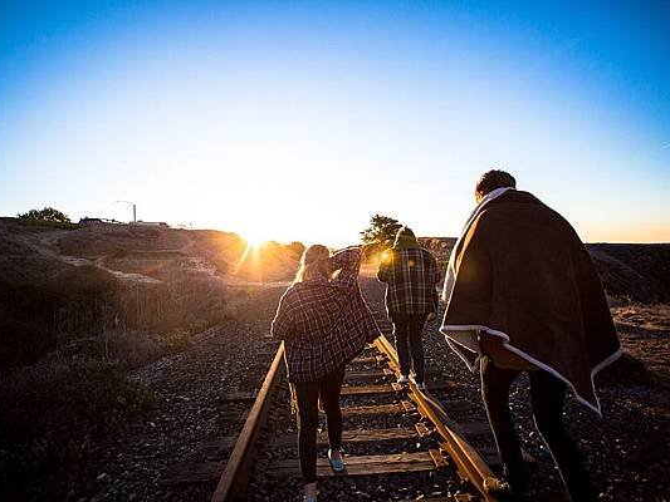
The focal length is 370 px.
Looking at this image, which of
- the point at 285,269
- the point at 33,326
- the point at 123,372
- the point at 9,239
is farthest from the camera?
the point at 285,269

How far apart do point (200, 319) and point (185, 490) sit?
7.85m

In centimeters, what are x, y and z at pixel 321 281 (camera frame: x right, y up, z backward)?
(-11, -23, -278)

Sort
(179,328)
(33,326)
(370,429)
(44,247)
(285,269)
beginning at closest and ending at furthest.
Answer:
(370,429)
(33,326)
(179,328)
(44,247)
(285,269)

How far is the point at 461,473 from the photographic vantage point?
3.08 meters

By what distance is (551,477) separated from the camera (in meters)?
3.12

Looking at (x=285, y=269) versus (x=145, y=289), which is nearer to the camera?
(x=145, y=289)

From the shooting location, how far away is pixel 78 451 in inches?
147

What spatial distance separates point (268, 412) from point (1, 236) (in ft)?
92.1

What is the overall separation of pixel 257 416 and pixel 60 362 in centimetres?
432

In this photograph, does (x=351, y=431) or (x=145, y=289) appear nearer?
(x=351, y=431)

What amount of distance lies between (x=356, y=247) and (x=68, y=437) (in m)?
3.85

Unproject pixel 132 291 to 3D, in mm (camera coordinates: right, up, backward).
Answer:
(-6220, -1262, -11145)

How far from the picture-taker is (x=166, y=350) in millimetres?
7633

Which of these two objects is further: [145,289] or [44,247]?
[44,247]

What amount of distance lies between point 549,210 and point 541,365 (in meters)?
0.98

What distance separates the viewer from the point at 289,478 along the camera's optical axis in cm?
313

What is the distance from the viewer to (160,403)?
16.1 feet

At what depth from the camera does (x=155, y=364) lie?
6.82 meters

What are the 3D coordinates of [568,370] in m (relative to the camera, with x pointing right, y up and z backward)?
(1.39, -0.72, -2.25)

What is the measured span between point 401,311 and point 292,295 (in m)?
2.42

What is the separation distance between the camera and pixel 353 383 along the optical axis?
530 cm

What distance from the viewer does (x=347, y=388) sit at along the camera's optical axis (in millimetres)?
5046
